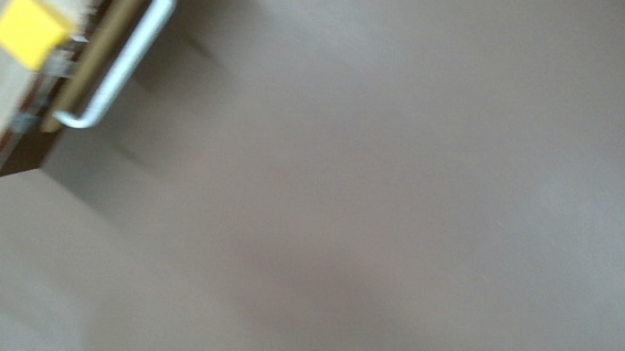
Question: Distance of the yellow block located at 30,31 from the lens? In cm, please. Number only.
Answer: 38.5

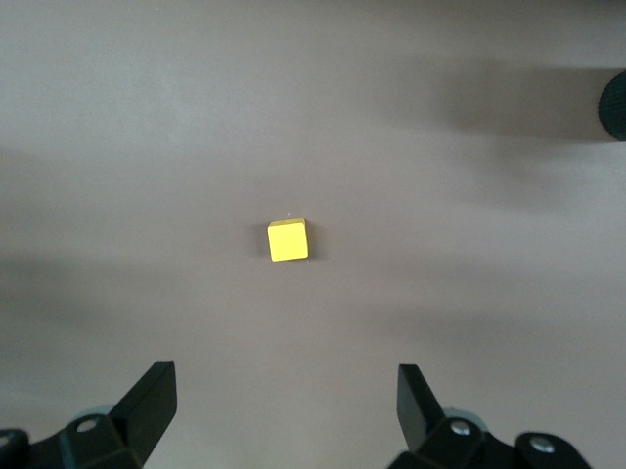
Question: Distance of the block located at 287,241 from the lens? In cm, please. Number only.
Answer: 51.2

